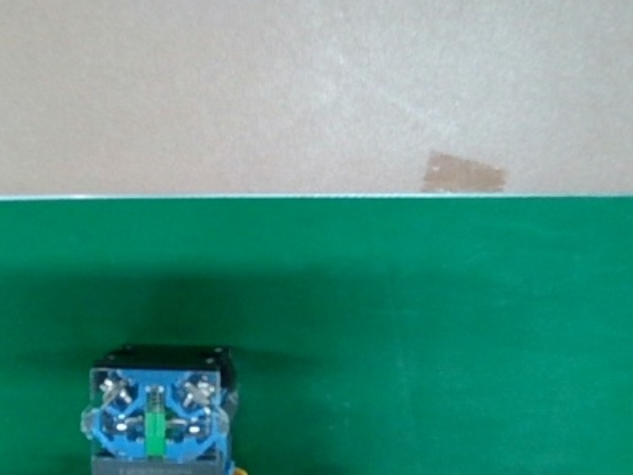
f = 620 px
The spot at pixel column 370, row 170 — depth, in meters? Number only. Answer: 0.238
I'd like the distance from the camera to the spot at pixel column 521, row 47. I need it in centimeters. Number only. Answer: 23.7
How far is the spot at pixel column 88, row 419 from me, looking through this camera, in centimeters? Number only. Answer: 14.2
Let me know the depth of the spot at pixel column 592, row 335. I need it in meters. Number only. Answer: 0.173
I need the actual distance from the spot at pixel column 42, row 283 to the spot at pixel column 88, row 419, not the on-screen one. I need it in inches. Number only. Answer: 1.8
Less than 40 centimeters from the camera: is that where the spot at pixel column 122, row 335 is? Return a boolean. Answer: True
